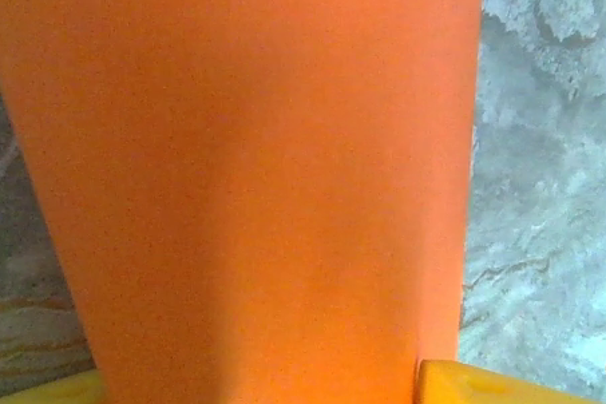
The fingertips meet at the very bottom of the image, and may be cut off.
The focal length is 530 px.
Under 0.02 m from my fingertips to the orange paper sheet located at (x=233, y=139)? (Y/N)
N

